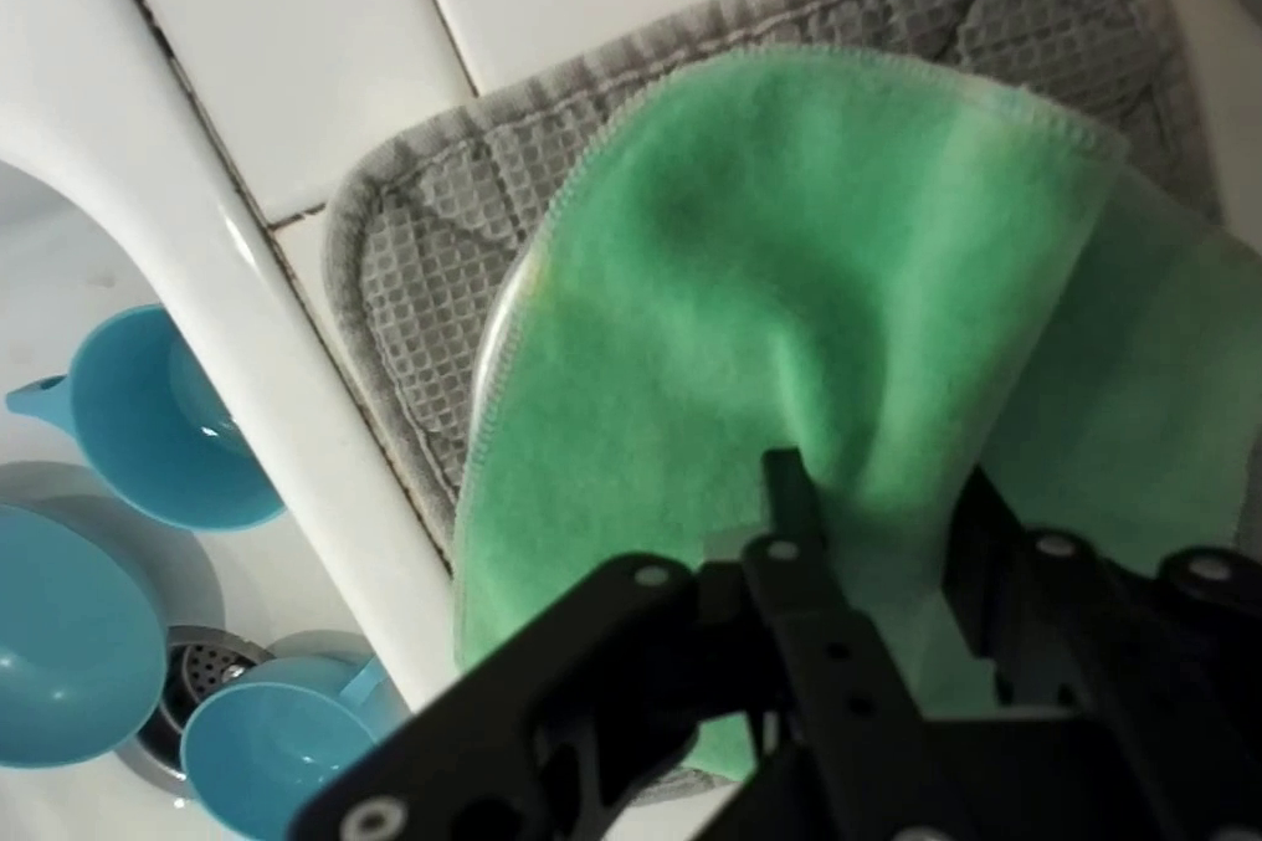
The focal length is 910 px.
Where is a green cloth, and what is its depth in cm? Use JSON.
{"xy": [866, 273], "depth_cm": 15.4}
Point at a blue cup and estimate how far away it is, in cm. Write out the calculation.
Pixel: (137, 408)
Opposite edges: (79, 347), (191, 529)
Size in the image = √((191 - 79)² + (529 - 347)²) = 214 px
Real size ≈ 8.2 cm
Distance = focal length · real size / size in the image = 910 · 8.2 / 214 = 34.9 cm
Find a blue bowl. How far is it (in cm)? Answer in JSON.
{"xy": [37, 634], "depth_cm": 42.9}
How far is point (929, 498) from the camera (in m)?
0.150
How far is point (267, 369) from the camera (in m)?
0.213
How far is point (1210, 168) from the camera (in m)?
0.196
